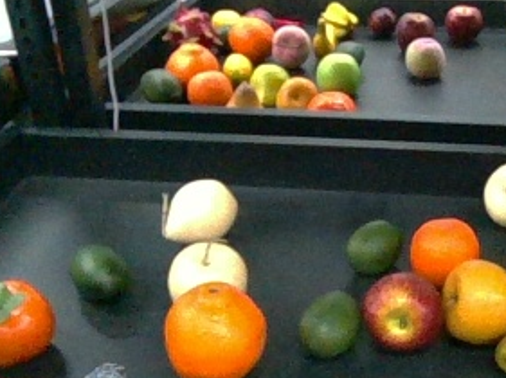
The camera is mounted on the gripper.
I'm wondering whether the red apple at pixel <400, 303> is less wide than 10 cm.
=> yes
